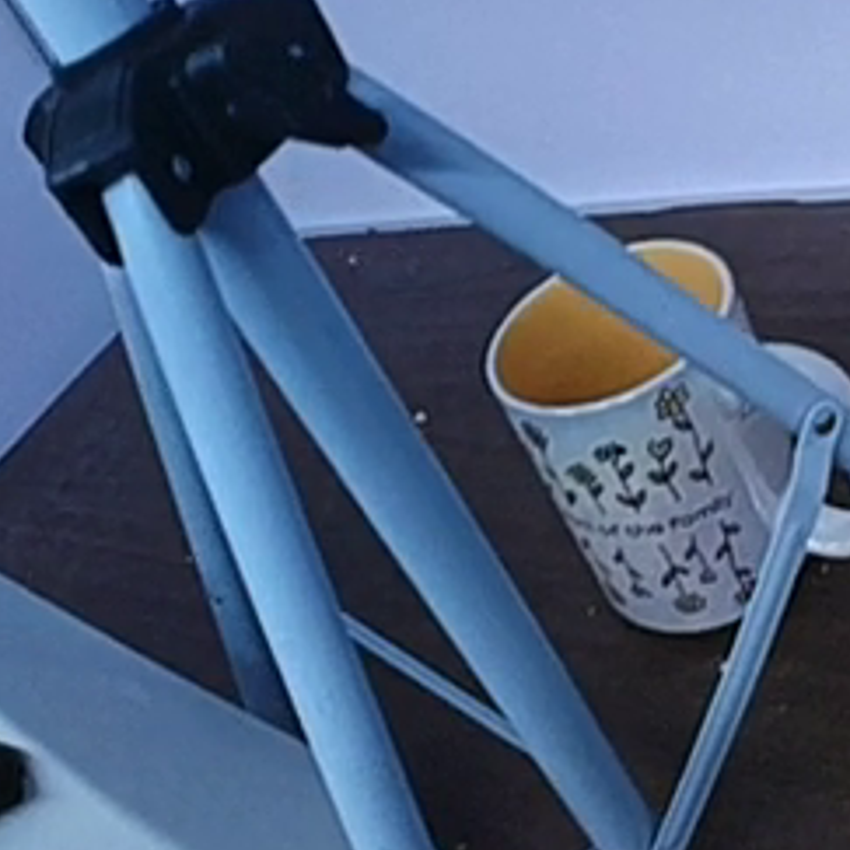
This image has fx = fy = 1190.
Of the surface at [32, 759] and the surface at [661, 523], the surface at [32, 759] is higher.
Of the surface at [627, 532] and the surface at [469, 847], the surface at [469, 847] is lower.
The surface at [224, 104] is 0.28 metres above the work surface.
